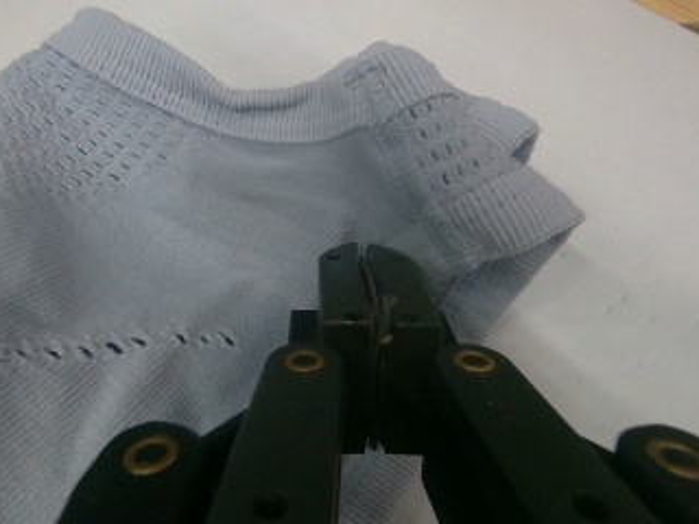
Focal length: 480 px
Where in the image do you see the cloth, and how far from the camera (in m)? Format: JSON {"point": [123, 239], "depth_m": 0.10}
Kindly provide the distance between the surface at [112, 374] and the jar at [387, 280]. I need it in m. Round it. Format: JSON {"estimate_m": null}
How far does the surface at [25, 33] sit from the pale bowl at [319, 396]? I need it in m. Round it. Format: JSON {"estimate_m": null}
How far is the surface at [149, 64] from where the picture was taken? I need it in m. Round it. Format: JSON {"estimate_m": 0.11}
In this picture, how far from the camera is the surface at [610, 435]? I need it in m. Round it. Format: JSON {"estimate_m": 0.11}
